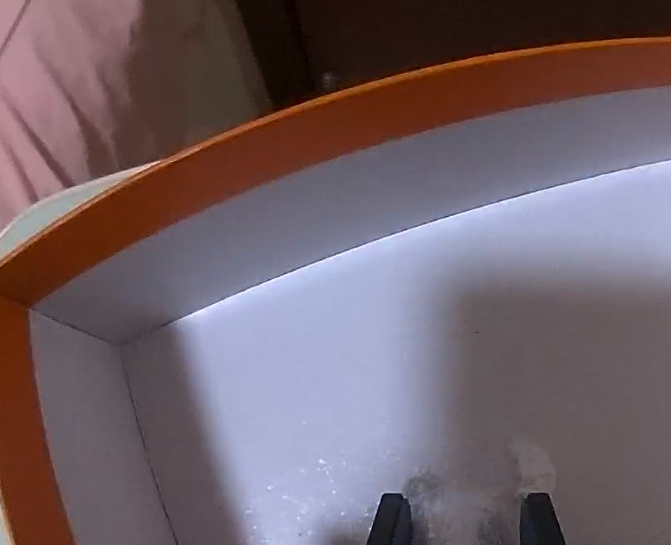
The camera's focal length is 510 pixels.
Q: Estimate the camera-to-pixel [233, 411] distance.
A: Pixel [233, 411] sits about 13.5 cm away.
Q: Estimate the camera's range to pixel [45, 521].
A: About 8.3 cm from the camera.
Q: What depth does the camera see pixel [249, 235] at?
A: Close to 11.9 cm.
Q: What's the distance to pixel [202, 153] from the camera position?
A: The camera is 8.9 cm from pixel [202, 153].
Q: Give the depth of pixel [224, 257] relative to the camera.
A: Close to 12.4 cm.
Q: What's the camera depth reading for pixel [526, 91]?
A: Looks like 9.7 cm.
